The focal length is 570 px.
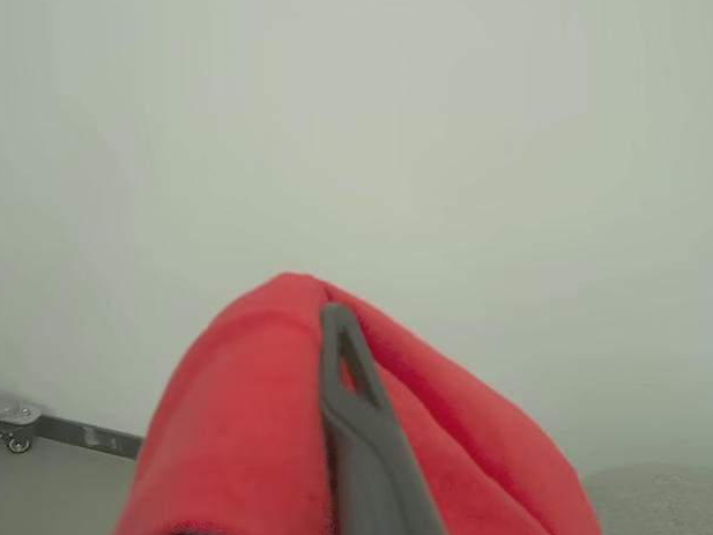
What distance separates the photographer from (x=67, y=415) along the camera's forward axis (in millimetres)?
927

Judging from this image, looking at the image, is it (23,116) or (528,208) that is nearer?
(528,208)

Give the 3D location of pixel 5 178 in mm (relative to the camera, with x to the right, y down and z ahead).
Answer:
(-516, -133, 790)

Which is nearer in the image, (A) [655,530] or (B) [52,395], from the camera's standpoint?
(A) [655,530]

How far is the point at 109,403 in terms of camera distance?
89.8 centimetres

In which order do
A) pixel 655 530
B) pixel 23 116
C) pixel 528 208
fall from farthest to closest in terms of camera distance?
1. pixel 23 116
2. pixel 528 208
3. pixel 655 530

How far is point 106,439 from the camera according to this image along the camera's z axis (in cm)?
92.4

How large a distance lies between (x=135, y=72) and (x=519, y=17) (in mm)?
441

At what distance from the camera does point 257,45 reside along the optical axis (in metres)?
0.655

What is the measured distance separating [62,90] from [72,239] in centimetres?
21.0

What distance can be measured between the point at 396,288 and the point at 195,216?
28.0cm

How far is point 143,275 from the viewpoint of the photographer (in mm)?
798

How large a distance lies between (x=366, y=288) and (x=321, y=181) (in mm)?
143

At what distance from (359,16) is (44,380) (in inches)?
29.89

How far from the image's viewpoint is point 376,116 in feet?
2.157

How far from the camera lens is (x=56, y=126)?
29.34 inches

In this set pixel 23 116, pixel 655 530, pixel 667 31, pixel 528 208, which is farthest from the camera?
pixel 23 116

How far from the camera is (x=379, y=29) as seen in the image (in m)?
0.625

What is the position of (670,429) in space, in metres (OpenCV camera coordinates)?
(0.371, 0.194, 0.719)

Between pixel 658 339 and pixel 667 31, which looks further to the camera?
pixel 658 339

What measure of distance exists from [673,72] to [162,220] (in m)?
0.598

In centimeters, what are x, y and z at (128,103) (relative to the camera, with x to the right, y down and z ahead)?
(-29.1, -21.0, 71.2)

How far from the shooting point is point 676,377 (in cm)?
69.5
